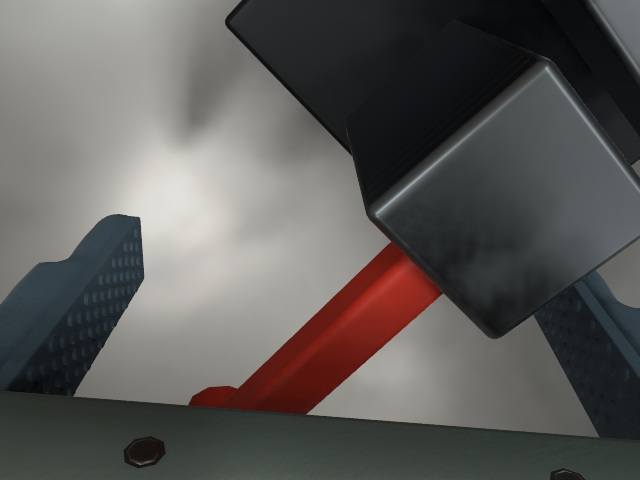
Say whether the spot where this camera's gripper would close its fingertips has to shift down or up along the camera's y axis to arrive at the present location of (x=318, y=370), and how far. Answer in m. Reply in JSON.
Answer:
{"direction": "down", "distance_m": 0.018}

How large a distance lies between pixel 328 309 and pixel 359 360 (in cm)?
1.1

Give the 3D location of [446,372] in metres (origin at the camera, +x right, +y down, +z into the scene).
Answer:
(0.056, 0.059, 0.258)

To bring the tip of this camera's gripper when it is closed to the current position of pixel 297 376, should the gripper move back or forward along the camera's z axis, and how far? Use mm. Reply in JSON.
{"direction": "back", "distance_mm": 52}

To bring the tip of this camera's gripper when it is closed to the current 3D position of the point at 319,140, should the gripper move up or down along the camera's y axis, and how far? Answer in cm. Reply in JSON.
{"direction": "up", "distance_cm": 4.3}

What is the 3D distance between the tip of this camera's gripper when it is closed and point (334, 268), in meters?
0.070

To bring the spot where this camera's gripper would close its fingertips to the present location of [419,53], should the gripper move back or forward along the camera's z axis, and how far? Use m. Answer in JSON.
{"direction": "back", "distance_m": 0.028}

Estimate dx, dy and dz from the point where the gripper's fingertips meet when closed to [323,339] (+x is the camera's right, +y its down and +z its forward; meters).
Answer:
(-0.005, 0.012, -0.055)

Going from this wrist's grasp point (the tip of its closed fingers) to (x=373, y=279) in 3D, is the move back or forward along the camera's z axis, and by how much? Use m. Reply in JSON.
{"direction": "back", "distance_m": 0.058}

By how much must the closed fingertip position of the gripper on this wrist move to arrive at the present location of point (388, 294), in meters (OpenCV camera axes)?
(0.006, 0.003, -0.060)

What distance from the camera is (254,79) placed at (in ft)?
0.657

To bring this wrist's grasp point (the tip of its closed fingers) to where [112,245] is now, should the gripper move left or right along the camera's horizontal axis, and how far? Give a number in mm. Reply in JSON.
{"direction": "left", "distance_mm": 57}

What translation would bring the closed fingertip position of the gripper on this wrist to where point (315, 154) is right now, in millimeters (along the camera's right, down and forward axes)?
(-7, -38, 49)

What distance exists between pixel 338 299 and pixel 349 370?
0.045ft

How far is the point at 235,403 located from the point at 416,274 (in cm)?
4.8

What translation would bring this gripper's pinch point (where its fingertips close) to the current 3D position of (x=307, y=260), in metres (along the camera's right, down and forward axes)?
(-0.011, 0.002, 0.068)

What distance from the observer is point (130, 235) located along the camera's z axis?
0.498 ft

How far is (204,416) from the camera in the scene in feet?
0.244

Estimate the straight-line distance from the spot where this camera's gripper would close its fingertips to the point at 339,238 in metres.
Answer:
0.065

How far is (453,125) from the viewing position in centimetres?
9.1
